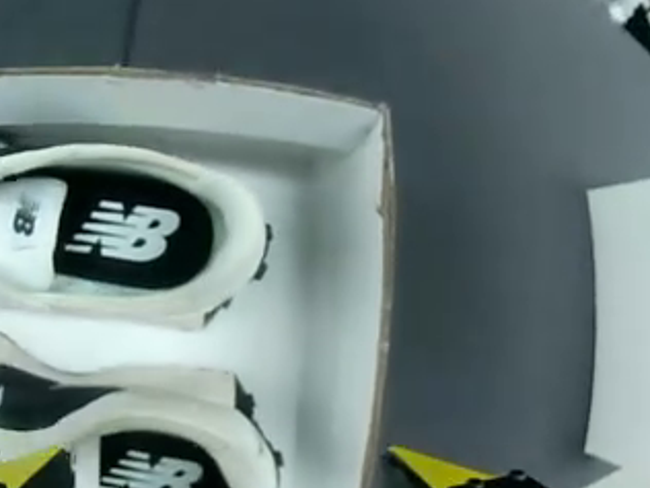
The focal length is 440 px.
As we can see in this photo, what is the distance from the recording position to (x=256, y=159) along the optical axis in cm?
28.3

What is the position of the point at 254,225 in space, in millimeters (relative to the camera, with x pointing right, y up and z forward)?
(-29, 8, 179)

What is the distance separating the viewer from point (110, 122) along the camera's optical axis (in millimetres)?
195

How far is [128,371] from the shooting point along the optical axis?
231mm

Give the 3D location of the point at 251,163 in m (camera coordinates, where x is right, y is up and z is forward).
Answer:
(-0.047, 0.054, 0.285)

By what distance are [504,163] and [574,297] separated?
0.16 metres

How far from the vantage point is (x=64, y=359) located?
0.23 m

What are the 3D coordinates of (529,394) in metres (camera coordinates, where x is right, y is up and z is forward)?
(0.208, -0.137, 0.377)

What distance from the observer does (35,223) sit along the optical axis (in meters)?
0.16

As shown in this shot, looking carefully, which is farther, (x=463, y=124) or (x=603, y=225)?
(x=603, y=225)

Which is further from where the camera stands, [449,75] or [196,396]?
[449,75]

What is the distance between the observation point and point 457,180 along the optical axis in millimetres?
355

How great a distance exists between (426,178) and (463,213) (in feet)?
0.15

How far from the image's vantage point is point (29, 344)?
0.713ft

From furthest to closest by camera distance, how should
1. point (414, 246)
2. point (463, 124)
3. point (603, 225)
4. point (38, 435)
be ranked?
point (603, 225), point (463, 124), point (414, 246), point (38, 435)

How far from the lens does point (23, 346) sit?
0.21 m

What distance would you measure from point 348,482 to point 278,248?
0.505 feet

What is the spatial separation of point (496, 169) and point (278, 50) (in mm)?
216

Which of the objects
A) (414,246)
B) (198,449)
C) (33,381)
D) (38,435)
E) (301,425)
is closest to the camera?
(38,435)

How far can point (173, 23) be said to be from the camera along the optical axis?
0.28 m

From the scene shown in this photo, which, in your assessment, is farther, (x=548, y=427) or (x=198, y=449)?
(x=548, y=427)

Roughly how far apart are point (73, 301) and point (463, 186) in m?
0.31

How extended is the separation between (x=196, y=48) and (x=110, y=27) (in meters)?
0.07
